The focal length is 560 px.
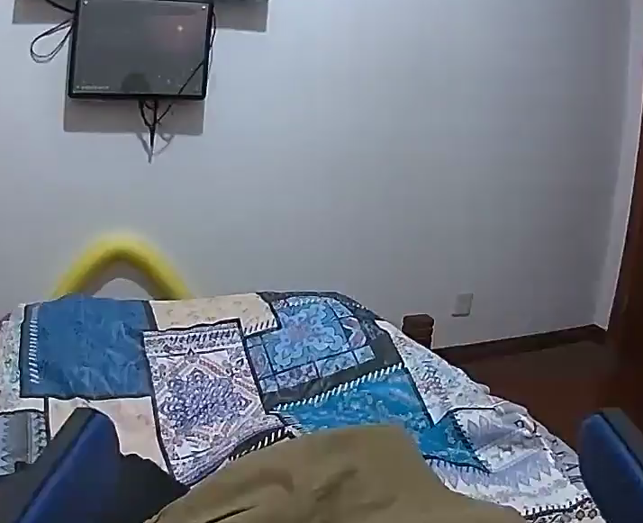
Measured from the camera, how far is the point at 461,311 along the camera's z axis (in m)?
2.147

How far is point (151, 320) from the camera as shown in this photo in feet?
3.034

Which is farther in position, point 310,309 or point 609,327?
point 609,327

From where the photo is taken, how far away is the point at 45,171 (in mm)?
1452

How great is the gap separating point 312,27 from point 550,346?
5.670 ft

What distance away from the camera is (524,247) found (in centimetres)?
218.5

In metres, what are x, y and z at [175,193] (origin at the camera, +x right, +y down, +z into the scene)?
(-0.438, -0.204, 1.614)

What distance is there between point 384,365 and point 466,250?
1.304 metres

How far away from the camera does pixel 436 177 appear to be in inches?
75.96

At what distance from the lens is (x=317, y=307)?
97.4 cm

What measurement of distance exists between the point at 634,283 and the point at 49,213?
2346mm

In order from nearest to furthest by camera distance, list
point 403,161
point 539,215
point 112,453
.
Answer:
point 112,453 → point 403,161 → point 539,215

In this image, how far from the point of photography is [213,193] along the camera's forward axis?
165.6cm

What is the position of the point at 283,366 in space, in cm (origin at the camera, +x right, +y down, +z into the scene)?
(-6.2, 16.9, 88.2)

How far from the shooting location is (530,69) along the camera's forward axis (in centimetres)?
196.1

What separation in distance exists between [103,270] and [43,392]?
89.3 centimetres

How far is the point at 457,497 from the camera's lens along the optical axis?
0.561 metres

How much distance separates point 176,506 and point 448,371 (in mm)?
489

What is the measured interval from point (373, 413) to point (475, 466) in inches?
7.30

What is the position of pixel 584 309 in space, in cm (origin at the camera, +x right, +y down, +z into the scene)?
(125.1, 23.1, 244.0)

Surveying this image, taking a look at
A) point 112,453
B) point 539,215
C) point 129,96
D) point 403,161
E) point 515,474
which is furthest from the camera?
point 539,215

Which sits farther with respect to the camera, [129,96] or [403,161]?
[403,161]
